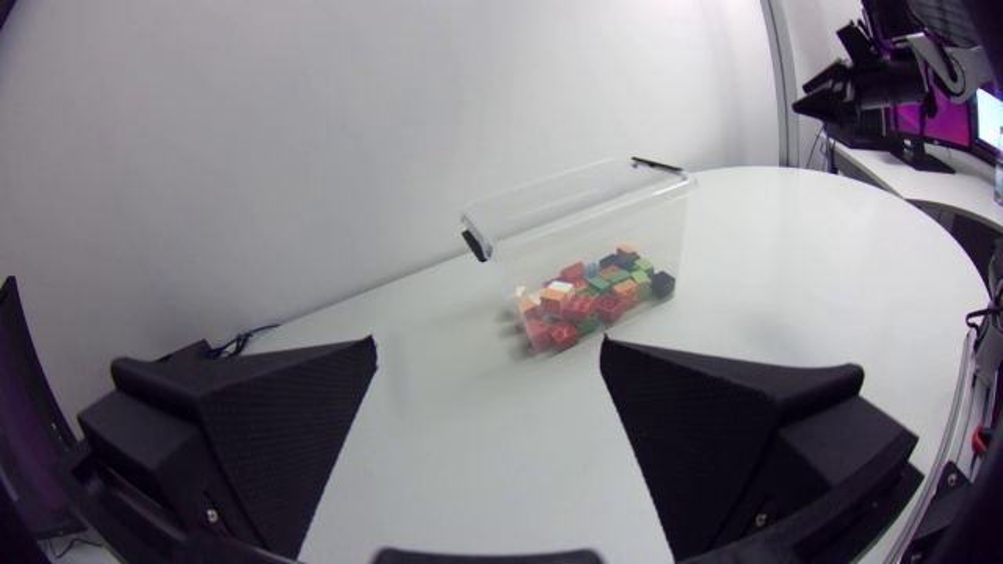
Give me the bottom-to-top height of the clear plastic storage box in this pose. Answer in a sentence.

I'd say 7.0 inches.

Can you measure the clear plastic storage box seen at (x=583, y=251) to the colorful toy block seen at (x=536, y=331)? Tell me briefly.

roughly 4.5 inches

